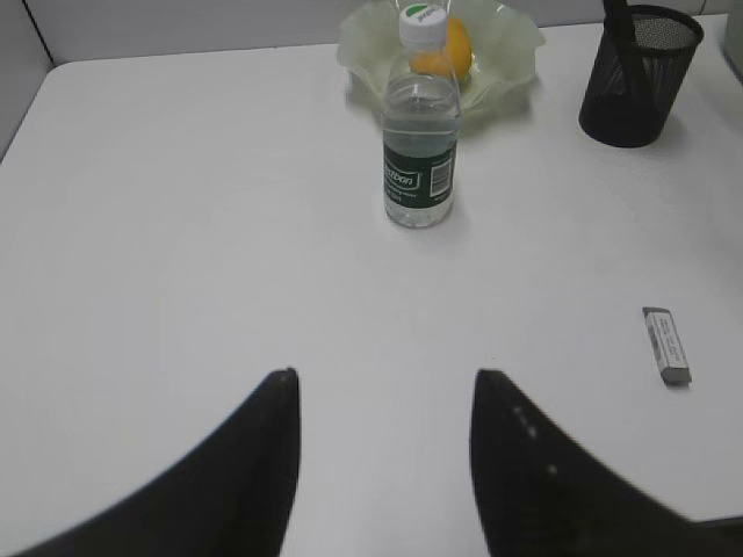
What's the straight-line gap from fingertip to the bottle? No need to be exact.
around 13 inches
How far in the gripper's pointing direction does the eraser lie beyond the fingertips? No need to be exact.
around 10 inches
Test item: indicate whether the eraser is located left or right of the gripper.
right
